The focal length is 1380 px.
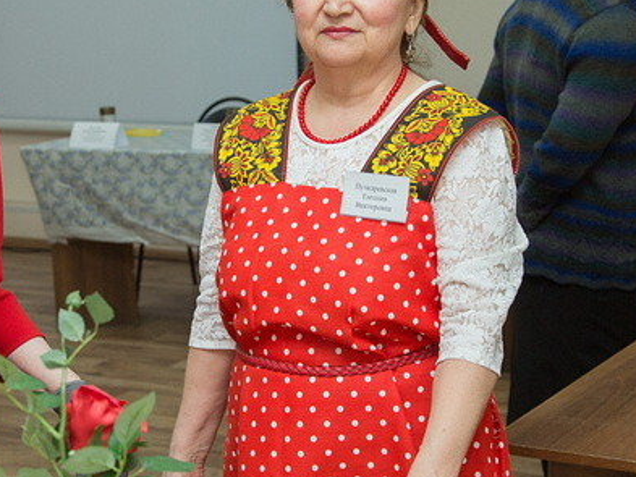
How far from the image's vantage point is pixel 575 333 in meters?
3.01

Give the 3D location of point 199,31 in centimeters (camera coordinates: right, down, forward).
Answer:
(-62, -109, 732)

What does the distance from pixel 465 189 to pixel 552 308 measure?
145 centimetres

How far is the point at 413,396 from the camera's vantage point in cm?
168

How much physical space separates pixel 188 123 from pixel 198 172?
5.86 feet

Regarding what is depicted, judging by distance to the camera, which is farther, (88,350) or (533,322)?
(88,350)

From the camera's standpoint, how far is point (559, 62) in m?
2.90

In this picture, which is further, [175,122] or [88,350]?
[175,122]

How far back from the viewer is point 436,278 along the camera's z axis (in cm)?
164

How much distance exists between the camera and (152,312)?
640cm

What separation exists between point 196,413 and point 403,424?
30 centimetres

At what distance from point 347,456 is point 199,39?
582 cm

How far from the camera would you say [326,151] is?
1.70 meters

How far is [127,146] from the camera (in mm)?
5840

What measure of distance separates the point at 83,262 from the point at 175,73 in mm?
1749

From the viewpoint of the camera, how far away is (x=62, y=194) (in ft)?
19.3

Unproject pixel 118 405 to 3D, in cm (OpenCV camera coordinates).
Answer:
(-17, 15, 121)

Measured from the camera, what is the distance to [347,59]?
63.9 inches

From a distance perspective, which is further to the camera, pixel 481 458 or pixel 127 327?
pixel 127 327

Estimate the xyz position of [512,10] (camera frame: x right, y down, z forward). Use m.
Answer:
(0.43, -0.50, 3.06)

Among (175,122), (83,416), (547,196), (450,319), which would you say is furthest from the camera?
(175,122)

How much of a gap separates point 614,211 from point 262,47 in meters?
4.46

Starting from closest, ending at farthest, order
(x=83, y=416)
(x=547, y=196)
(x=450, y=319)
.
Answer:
(x=83, y=416) → (x=450, y=319) → (x=547, y=196)
